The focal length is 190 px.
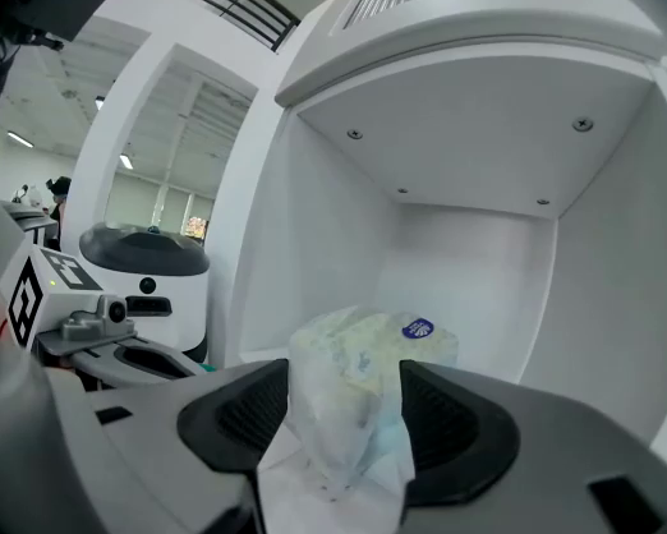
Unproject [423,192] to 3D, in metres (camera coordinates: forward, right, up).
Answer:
(0.245, 0.125, 0.105)

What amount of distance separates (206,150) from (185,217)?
3.197 metres

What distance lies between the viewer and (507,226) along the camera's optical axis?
216 millimetres

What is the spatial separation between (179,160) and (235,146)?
10.847 ft

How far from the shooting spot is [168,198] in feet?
14.111

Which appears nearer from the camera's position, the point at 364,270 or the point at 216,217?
the point at 364,270

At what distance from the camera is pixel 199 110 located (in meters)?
1.671

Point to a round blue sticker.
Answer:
[417,327]

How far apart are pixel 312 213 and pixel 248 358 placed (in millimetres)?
152

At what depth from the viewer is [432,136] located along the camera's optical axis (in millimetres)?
135

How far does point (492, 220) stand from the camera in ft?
0.755

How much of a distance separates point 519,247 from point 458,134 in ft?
0.640

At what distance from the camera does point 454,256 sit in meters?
0.265

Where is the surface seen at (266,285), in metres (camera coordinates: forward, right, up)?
(0.172, -0.061, -0.017)

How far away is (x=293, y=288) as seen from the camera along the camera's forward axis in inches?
7.68

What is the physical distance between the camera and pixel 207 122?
1.912 m

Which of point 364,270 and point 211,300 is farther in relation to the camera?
point 211,300

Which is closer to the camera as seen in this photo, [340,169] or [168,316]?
[340,169]
